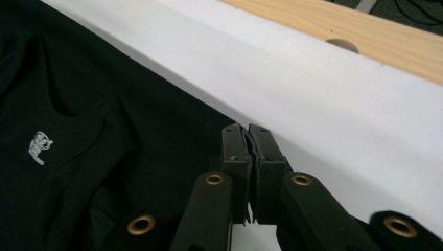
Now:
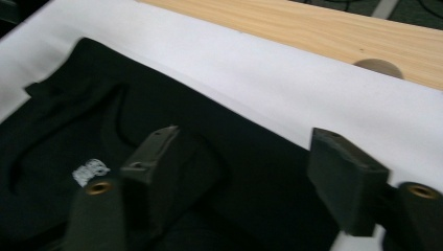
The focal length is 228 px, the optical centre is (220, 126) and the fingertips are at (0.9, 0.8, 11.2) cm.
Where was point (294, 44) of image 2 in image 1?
[279, 22]
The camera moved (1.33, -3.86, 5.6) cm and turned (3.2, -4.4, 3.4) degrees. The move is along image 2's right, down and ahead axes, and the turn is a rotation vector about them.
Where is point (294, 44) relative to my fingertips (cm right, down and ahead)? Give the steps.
In image 1: (279, 22)
Lens distortion: small
Corrected for the turn = (279, 22) rotated by (-3.2, 4.4, -3.4) degrees = (290, 31)
Shift in y = 31 − 44 = -13 px
Pixels from centre = 31 − 126 = -95 px
Depth = (focal length × move down − pixels from centre × move ahead) ÷ shift = (228 × (-3.86) − (-95) × 5.6) ÷ (-13) = (-880.08 − (-532)) ÷ (-13) = -348.08 ÷ (-13) = 26.8 cm
Right of the camera = (x − centre x) × depth ÷ focal length = (294 − 220) × 26.8 ÷ 228 = 8.7 cm
Down from the camera = (y − centre y) × depth ÷ focal length = (44 − 126) × 26.8 ÷ 228 = -9.6 cm
Offset = (right, down, depth) − fingertips = (8.7, -9.6, 26.8) − (0.9, 0.8, 11.2) = (7.8, -10.4, 15.6) cm
Would the fingertips close on that exact spot? no
